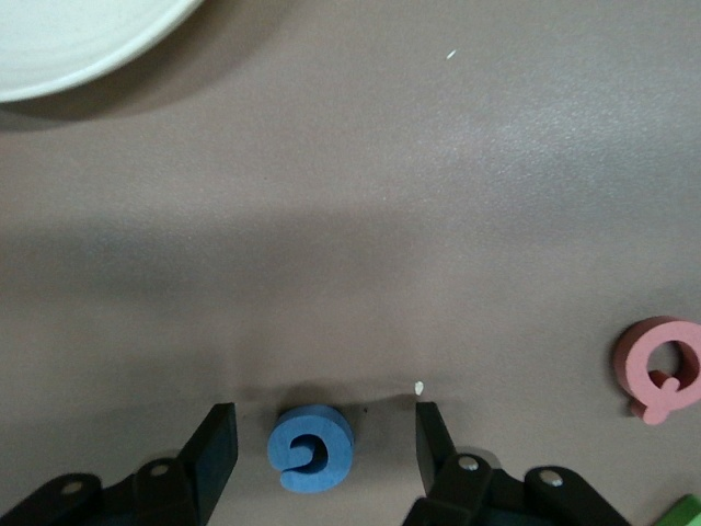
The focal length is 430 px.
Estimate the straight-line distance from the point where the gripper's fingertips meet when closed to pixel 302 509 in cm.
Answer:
3.8

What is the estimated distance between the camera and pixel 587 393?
155mm

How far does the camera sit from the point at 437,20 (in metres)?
0.137

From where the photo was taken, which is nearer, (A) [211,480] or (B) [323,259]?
(A) [211,480]

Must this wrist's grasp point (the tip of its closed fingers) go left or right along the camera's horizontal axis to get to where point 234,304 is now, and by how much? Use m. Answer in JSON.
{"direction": "left", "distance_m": 0.032}

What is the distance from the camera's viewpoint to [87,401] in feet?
0.530

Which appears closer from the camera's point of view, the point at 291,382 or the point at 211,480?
the point at 211,480

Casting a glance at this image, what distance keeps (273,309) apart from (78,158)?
0.086 meters

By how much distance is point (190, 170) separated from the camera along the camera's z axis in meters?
0.147

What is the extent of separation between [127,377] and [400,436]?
0.347ft

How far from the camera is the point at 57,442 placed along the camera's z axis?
0.165 m

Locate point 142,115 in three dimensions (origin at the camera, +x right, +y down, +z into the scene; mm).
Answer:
(-72, -51, 144)

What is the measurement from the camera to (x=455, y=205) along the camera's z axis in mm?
146

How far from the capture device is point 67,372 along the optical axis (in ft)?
0.525

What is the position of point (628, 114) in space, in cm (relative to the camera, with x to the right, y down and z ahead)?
(9.2, -5.0, 14.0)

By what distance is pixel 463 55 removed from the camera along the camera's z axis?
0.454ft

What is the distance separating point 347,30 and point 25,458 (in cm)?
20.2

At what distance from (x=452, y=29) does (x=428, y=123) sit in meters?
0.031

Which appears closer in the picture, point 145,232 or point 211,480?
point 211,480

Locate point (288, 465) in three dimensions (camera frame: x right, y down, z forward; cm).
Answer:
(-2.4, 7.3, 15.4)

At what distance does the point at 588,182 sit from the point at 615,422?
0.090 m

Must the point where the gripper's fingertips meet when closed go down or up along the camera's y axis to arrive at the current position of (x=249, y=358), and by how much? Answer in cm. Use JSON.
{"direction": "up", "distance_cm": 2.5}

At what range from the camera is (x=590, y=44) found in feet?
0.449

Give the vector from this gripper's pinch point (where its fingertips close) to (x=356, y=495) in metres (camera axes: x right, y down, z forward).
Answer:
(0.012, 0.031, 0.001)

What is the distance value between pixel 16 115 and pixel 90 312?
73mm
